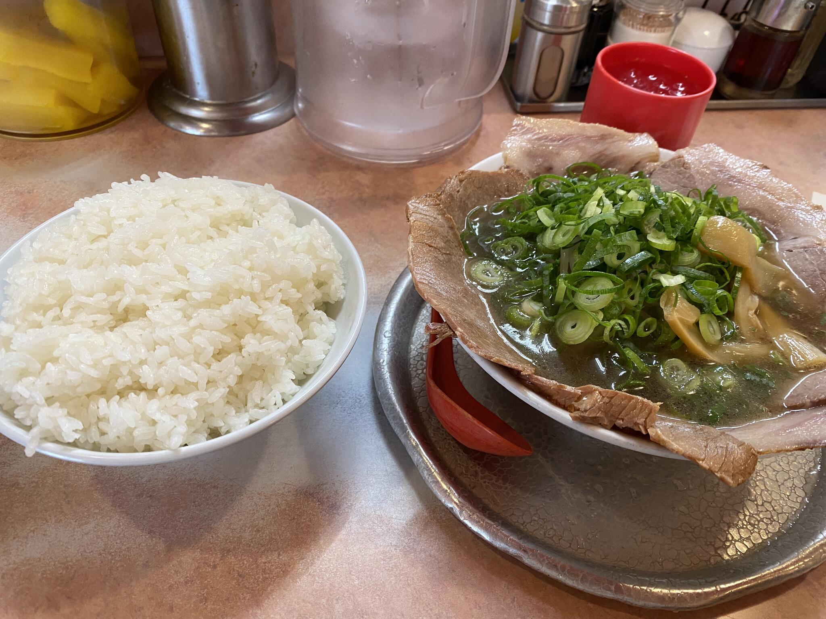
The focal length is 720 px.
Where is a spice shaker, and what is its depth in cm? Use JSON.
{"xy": [704, 36], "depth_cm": 56.2}
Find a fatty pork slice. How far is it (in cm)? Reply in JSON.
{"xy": [573, 146], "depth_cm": 41.2}
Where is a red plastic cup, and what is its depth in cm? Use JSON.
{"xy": [644, 104], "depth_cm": 43.9}
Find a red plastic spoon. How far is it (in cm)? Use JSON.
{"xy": [466, 407], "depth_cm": 34.1}
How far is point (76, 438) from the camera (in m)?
0.282
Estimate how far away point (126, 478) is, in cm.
33.8
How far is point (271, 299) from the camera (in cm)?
32.4
